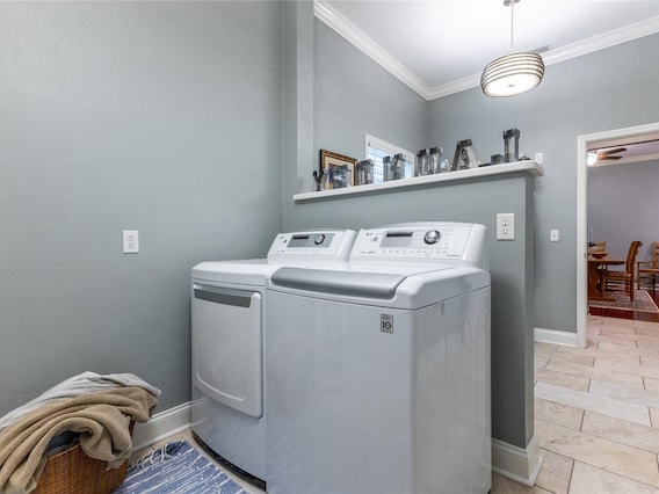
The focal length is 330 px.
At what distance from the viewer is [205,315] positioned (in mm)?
1595

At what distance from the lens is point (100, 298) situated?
62.6 inches

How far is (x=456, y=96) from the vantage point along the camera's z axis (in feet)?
13.4

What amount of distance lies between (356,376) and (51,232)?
1.44 m

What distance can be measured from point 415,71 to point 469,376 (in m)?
3.67

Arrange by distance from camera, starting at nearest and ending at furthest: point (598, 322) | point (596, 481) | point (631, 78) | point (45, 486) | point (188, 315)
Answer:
point (45, 486) < point (596, 481) < point (188, 315) < point (631, 78) < point (598, 322)

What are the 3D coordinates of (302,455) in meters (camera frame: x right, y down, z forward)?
(-0.09, 0.73, 1.16)

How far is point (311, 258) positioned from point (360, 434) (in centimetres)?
90

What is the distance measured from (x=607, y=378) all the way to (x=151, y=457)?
3.04 m

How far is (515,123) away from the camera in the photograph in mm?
3589

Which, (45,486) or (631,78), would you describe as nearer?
(45,486)

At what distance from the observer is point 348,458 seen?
102 centimetres

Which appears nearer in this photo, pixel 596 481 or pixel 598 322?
pixel 596 481

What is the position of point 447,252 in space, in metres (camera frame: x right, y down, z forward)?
(0.46, 0.02, 1.29)

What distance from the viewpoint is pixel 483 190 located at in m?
1.48

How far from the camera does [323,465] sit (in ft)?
3.58

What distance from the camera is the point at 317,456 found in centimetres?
111

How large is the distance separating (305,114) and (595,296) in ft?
18.9

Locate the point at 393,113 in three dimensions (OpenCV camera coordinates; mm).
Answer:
(730, -1516, 3751)

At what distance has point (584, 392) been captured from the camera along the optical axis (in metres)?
2.24

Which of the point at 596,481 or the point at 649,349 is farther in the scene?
the point at 649,349

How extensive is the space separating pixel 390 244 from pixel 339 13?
2445mm

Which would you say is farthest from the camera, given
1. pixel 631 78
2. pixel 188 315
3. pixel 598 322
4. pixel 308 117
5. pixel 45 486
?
pixel 598 322
